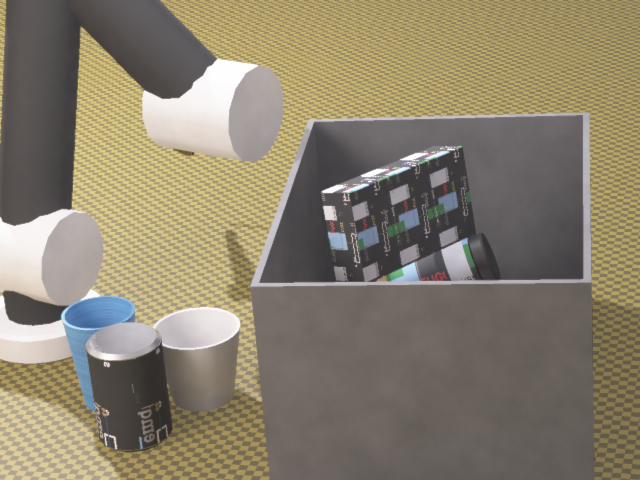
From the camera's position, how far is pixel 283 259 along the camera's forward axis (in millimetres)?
1799

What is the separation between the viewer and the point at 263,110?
78.18 inches

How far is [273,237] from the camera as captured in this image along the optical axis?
1.750 m

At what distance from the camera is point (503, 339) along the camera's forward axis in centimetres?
165.1

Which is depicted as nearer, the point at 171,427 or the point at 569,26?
the point at 171,427

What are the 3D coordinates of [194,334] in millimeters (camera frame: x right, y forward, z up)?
(-131, 1946, -98)

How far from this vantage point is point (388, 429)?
170.6 centimetres

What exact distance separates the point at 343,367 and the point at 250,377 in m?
0.296

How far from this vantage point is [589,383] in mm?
1659

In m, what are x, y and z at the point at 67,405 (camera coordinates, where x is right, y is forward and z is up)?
(-0.262, 1.938, -0.172)

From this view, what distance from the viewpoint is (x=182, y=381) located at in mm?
1888

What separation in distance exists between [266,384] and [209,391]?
203 mm

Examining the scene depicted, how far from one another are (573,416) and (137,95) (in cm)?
125.4

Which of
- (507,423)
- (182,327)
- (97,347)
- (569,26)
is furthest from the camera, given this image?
(569,26)

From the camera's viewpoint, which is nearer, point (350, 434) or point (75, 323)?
point (350, 434)

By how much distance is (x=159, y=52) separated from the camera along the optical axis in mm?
1954

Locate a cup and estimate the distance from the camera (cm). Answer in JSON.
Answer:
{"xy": [200, 356], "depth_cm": 186.6}

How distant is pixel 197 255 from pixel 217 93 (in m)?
0.349
